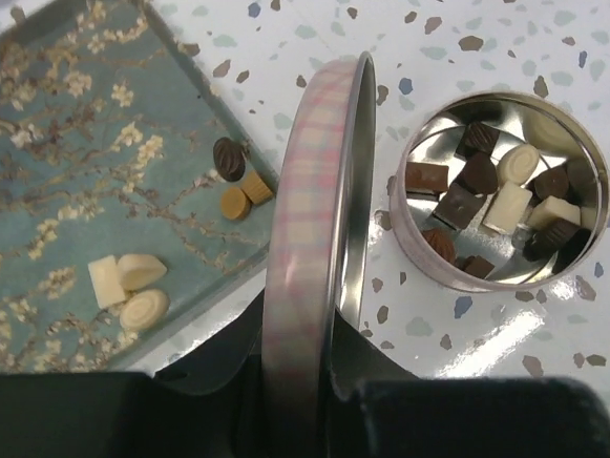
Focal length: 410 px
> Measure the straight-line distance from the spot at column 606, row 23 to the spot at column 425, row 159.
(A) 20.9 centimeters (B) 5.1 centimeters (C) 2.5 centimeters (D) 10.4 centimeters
(A) 20.9 centimeters
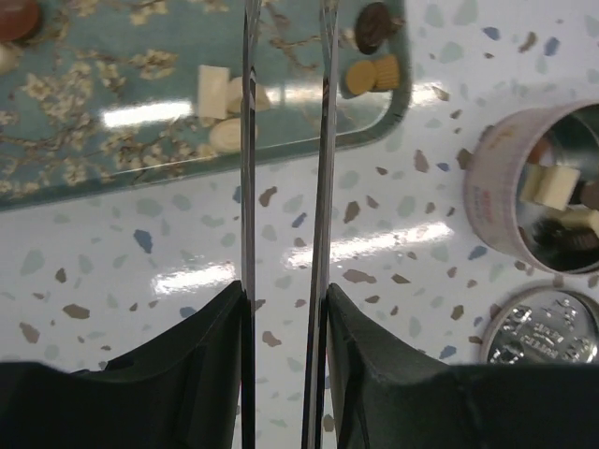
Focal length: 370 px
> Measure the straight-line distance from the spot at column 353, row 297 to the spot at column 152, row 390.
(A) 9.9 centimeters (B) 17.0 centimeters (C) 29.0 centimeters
(C) 29.0 centimeters
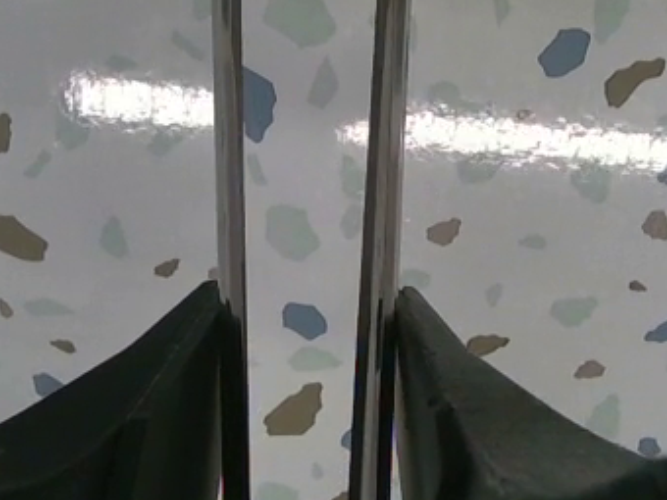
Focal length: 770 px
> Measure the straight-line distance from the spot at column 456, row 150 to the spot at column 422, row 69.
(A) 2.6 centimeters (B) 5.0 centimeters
(A) 2.6 centimeters
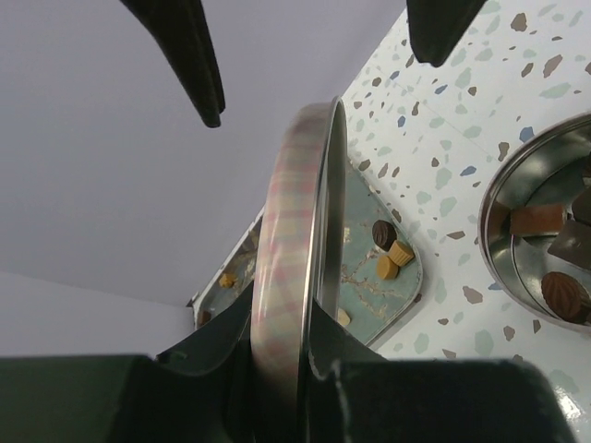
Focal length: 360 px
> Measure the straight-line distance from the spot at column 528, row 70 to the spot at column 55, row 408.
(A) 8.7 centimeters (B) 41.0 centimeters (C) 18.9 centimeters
(B) 41.0 centimeters
